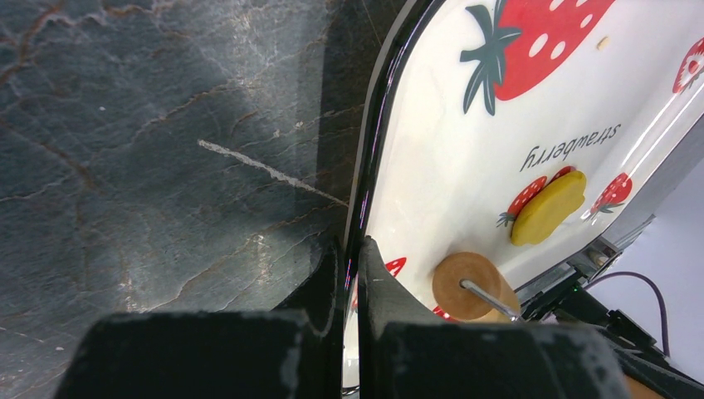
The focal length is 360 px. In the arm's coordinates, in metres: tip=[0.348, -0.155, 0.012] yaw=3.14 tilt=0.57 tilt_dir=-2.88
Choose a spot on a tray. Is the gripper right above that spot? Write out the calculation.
Tray: pixel (371, 158)
Where the gripper would land: (345, 235)
Gap right in the picture ≈ 0.005 m
Gap up in the picture ≈ 0.044 m
Picture right, in the arm's axes = (cos(yaw), sin(yaw)) = (cos(3.14), sin(3.14)) = (-1.000, 0.002)
Picture up, in the arm's axes = (-sin(yaw), cos(yaw)) = (-0.002, -1.000)
Move = gap right × picture right + gap up × picture up = 0.005 × (-1.000, 0.002) + 0.044 × (-0.002, -1.000) = (-0.005, -0.044) m
Target = tip + move = (0.348, -0.155) + (-0.005, -0.044) = (0.343, -0.199) m
Distance to move = √((-0.005)² + (-0.044)²) = 0.044 m
Lined up (within 0.02 m)? 0.044 ≥ 0.02, so no
